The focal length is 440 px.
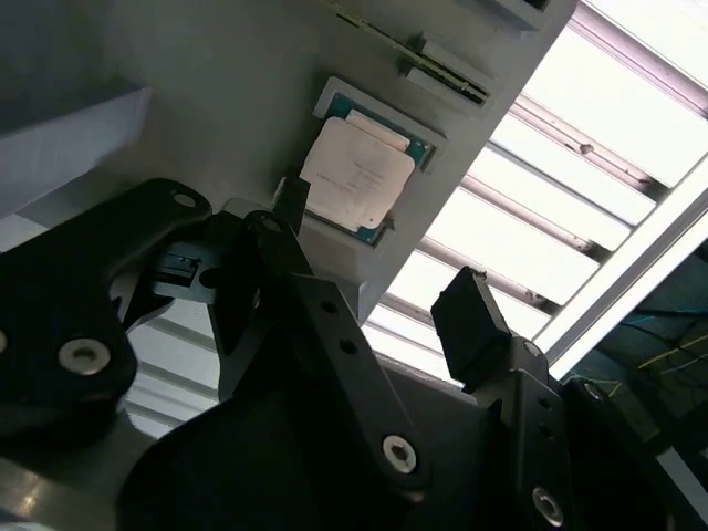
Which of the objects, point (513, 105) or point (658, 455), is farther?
point (658, 455)

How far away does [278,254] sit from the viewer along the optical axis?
3.95 inches

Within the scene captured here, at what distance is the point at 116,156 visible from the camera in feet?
0.67

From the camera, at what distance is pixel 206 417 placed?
2.60 inches

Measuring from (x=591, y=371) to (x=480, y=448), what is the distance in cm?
147.5

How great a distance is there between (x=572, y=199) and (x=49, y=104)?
224 mm

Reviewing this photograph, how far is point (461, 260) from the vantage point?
0.24m

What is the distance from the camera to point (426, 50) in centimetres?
15.9

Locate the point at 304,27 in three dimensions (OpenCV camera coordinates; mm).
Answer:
(-19, -96, 176)

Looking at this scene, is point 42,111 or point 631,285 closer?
point 42,111

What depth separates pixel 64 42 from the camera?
181 millimetres

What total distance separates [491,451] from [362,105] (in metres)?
0.14

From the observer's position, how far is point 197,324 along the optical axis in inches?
10.22

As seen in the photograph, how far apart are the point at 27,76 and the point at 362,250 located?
0.553 feet

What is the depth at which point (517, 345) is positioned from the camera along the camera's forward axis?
118mm

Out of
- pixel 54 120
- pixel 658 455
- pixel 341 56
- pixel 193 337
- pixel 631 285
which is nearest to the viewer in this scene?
pixel 54 120

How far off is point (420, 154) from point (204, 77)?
9.9 centimetres

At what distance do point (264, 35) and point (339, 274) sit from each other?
0.384 ft

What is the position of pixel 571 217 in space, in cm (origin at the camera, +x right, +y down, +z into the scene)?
(11.2, -2.3, 22.3)

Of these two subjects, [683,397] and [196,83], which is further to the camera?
[683,397]

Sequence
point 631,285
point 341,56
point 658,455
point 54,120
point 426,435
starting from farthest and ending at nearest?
1. point 658,455
2. point 631,285
3. point 341,56
4. point 54,120
5. point 426,435

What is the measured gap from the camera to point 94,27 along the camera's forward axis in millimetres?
178

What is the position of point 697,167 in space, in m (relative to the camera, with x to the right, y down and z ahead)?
(0.166, -0.046, 0.208)
